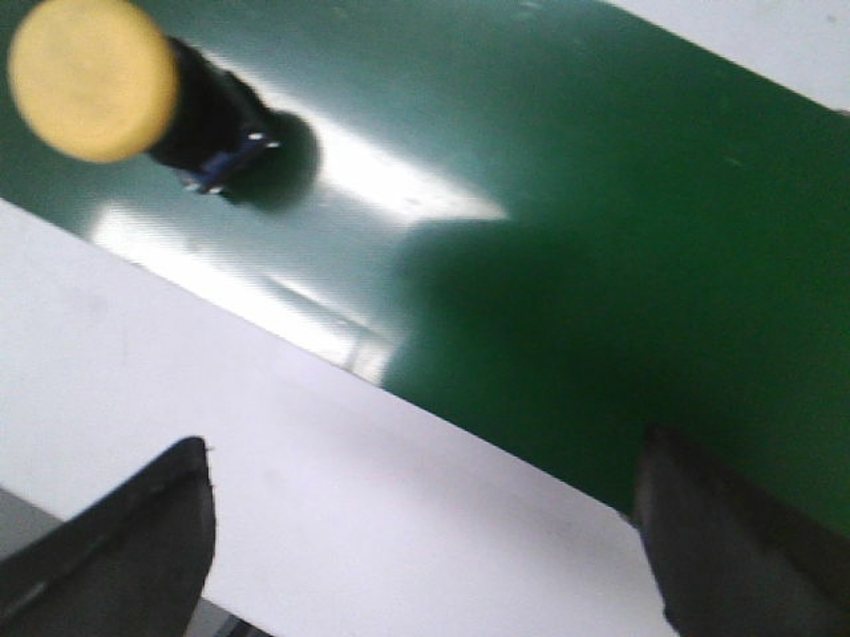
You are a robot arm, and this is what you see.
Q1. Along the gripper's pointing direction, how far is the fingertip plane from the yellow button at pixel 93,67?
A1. 3.6 centimeters ahead.

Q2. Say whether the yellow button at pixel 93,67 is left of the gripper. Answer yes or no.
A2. yes

